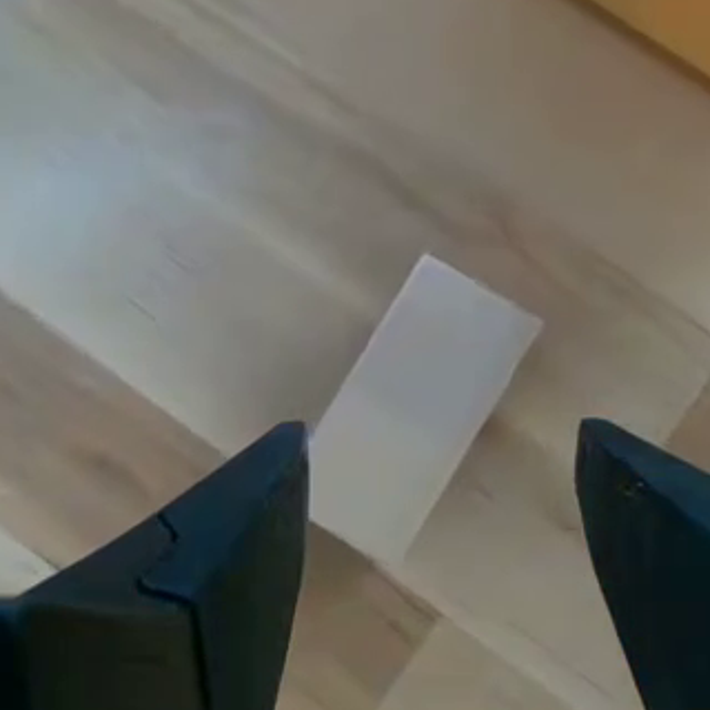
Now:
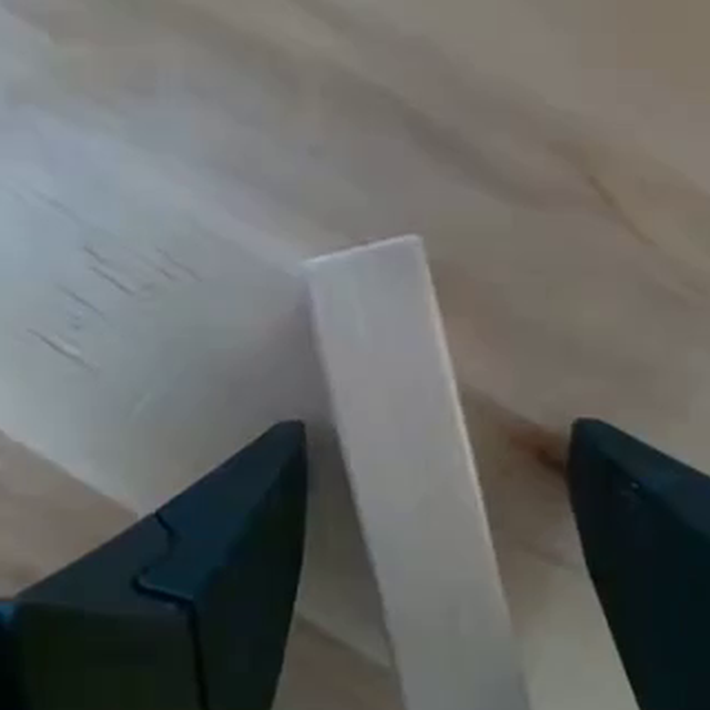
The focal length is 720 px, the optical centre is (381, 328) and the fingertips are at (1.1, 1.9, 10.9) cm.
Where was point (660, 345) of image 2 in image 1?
[543, 340]
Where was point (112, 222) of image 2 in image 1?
[177, 221]
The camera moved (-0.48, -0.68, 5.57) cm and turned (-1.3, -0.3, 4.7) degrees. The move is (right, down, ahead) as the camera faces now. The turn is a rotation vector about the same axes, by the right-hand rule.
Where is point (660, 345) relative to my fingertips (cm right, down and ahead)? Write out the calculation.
Match in image 1: (543, 340)
Lens distortion: small
Without the rotation = (543, 340) rotated by (1.3, 0.3, -4.7) degrees = (547, 310)
Disparity in x = 547 - 660 = -113 px
Pixels from centre = 547 - 381 = 166 px
Depth = (focal length * move right - pixels from centre * move ahead) / disparity = (720 * (-0.48) - 166 * 5.57) / (-113) = (-345.6 - 924.62) / (-113) = -1270.22 / (-113) = 11.2 cm
Right of the camera = (x - centre x) * depth / focal length = (660 - 381) * 11.2 / 720 = 4.3 cm
Down from the camera = (y - centre y) * depth / focal length = (345 - 328) * 11.2 / 720 = 0.3 cm
Offset = (right, down, depth) - fingertips = (4.3, 0.3, 11.2) - (1.1, 1.9, 10.9) = (3.2, -1.6, 0.3) cm
Between the fingers? maybe
